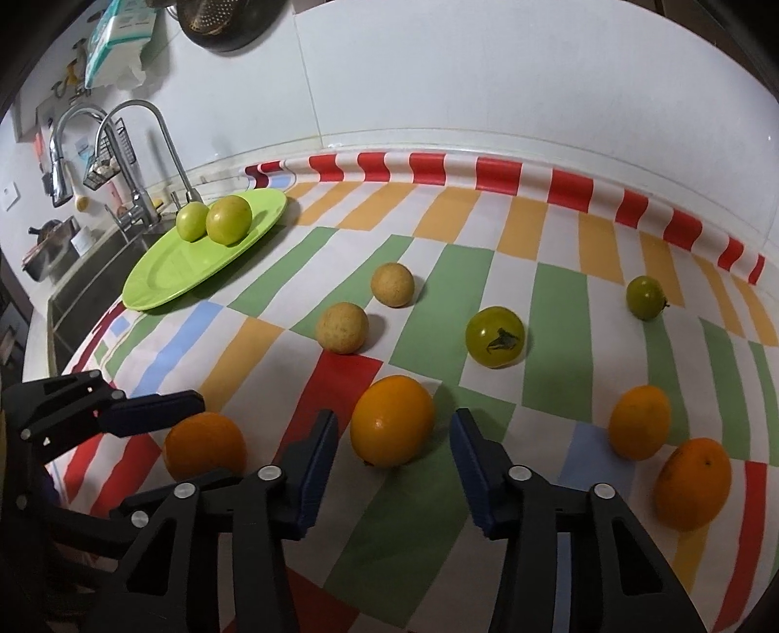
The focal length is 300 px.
In the image, to move the lime-green plate at (174, 264) to the yellower round fruit at (393, 416), is the direction down or up?
=> down
Camera stays still; the lime-green plate at (174, 264) moves. Right or left to be horizontally centred?
=> right
The lime-green plate at (174, 264) stays where it is. Does the yellower round fruit at (393, 416) need to be moved left or right to reach it?
=> left
